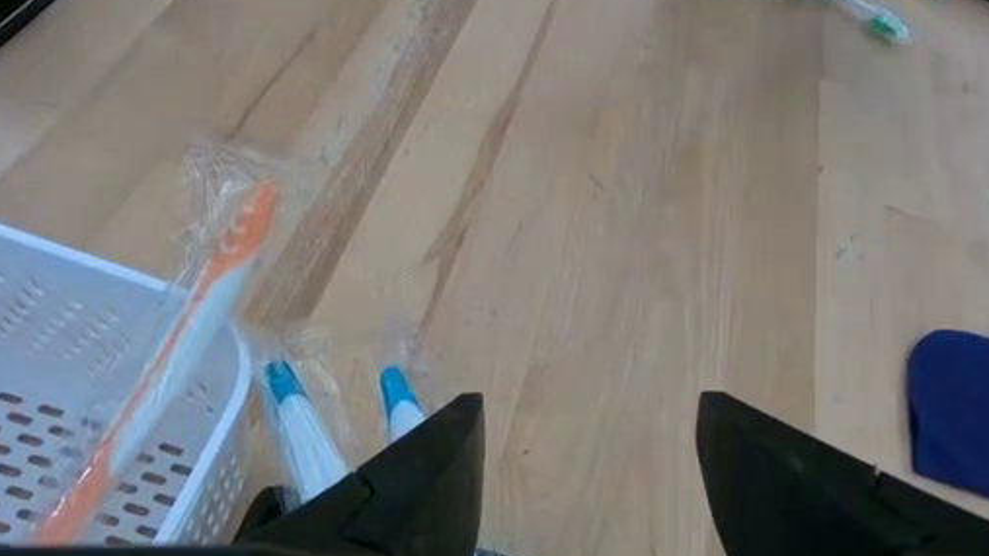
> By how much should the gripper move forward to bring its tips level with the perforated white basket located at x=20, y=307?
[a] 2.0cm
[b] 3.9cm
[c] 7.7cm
[c] 7.7cm
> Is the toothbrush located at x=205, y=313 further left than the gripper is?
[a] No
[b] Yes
[b] Yes
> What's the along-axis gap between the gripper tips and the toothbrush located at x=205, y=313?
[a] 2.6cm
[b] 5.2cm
[b] 5.2cm
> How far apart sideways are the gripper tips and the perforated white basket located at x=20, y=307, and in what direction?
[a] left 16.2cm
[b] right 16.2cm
[a] left 16.2cm
